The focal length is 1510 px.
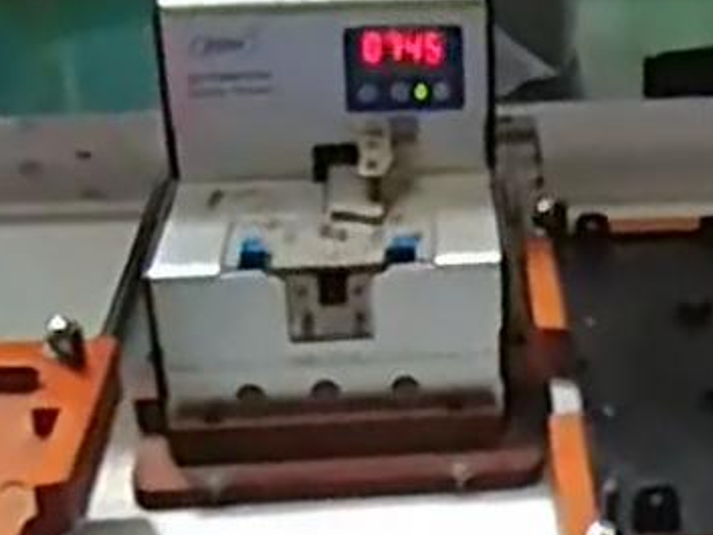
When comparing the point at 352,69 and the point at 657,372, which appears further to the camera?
the point at 352,69

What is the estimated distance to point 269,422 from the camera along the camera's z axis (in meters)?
0.560

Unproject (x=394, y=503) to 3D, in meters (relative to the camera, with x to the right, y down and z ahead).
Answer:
(0.014, 0.084, 0.543)

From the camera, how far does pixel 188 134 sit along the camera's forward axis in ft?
1.969

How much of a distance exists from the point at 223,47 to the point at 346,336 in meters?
0.122

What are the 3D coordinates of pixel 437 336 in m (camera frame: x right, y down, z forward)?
(0.029, 0.025, 0.547)

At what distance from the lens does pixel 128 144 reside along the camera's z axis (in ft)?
2.492

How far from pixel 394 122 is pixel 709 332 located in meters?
0.154

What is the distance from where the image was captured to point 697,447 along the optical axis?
0.443 m

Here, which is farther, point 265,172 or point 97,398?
point 265,172

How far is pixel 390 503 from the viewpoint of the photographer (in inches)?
21.37

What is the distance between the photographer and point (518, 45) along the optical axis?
1.372 meters

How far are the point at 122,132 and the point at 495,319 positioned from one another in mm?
281

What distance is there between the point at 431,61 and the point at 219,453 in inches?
6.54

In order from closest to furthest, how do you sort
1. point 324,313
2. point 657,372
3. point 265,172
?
point 657,372, point 324,313, point 265,172

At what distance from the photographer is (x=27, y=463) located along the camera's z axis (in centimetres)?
48.6

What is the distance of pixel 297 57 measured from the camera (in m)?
0.583

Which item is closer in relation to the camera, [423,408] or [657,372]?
[657,372]

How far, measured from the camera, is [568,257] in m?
0.580

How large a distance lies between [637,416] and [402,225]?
130 mm

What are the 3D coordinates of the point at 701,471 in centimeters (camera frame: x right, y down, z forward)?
(10.0, 5.9, 43.1)

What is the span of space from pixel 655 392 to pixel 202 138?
0.218 meters

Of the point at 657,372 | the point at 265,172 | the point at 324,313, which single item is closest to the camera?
the point at 657,372
